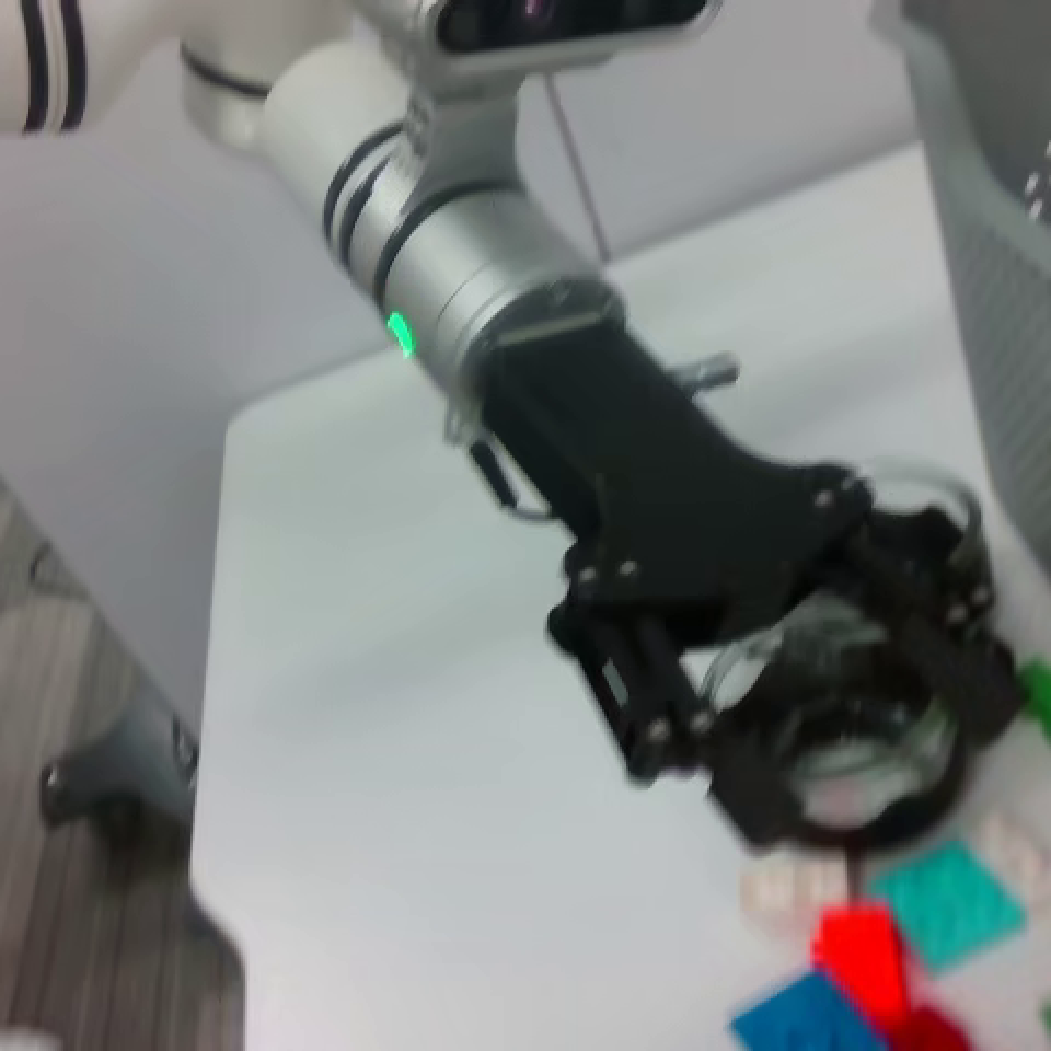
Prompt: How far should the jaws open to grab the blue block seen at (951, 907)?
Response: Around 2.9 cm.

